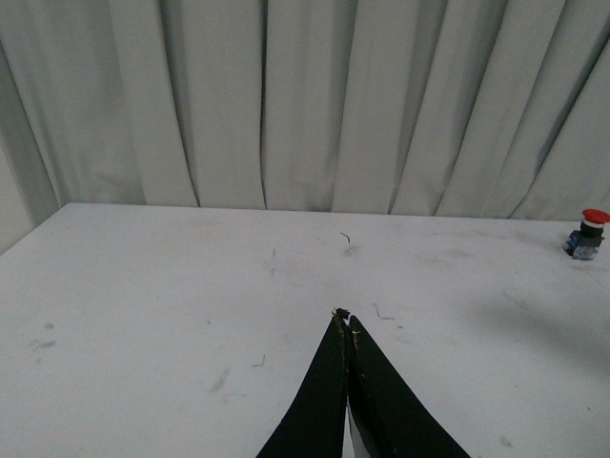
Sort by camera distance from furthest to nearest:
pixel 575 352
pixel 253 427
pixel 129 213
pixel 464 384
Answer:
pixel 129 213 → pixel 575 352 → pixel 464 384 → pixel 253 427

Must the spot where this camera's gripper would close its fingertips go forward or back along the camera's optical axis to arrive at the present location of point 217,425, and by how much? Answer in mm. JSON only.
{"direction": "forward", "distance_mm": 240}

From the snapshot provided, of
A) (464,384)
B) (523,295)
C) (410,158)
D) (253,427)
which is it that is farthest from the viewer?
(410,158)

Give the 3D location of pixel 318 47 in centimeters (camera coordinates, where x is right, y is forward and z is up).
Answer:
(1.8, 53.1, 26.2)

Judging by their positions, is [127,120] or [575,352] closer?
[575,352]

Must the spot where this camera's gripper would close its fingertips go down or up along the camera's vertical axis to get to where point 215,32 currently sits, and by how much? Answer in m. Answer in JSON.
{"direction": "up", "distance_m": 0.296}

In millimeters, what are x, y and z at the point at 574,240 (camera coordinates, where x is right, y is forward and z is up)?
(430, 603, -11)

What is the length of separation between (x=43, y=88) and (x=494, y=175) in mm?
724

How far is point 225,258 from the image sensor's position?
570mm

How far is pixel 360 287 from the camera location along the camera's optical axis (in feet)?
1.717

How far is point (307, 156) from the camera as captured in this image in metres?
0.634

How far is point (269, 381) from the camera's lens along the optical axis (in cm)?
38.4

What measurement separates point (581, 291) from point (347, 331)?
1.938ft

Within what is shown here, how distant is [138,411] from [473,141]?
578mm

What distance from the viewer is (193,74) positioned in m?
0.549

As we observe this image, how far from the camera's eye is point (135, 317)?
45.7 cm

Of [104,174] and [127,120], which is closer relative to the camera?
[127,120]

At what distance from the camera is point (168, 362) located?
0.400 meters

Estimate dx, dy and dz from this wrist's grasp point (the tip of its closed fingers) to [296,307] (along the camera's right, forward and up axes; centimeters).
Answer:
(-2.0, 38.2, -7.2)

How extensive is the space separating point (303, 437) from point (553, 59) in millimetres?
643

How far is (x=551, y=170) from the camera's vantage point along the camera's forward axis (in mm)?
634

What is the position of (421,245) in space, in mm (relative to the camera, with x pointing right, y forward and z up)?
(190, 621, -19)

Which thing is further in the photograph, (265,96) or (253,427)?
(265,96)

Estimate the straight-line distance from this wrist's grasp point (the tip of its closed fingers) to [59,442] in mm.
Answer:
349

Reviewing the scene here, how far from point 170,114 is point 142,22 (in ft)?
0.411

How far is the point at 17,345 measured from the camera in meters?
0.412

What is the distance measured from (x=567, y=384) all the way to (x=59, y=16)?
77.2 cm
